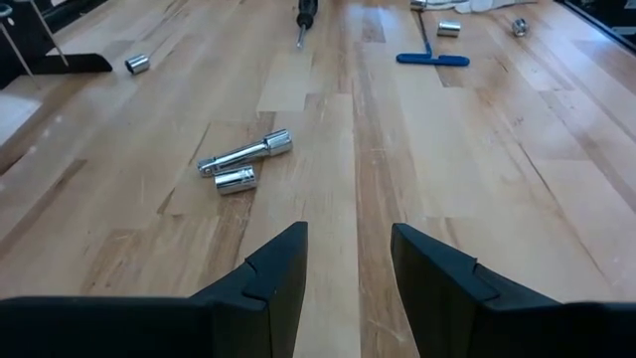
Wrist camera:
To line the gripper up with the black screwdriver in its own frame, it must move 112 mm up.
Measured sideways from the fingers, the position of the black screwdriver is 32 mm left.
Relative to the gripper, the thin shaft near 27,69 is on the left.
